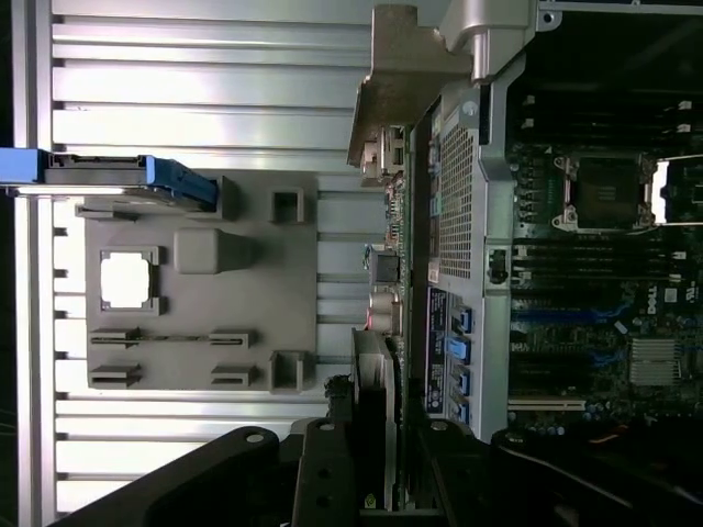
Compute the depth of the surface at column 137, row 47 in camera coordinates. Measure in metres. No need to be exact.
0.41 m
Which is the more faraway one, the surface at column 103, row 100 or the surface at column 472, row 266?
The surface at column 103, row 100
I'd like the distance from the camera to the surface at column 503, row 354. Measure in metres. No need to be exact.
0.25 m
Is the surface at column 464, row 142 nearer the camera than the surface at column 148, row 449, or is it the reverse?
The surface at column 464, row 142
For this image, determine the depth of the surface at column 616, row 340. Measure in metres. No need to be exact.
0.41 m
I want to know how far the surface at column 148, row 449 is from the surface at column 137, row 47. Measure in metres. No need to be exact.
0.39 m
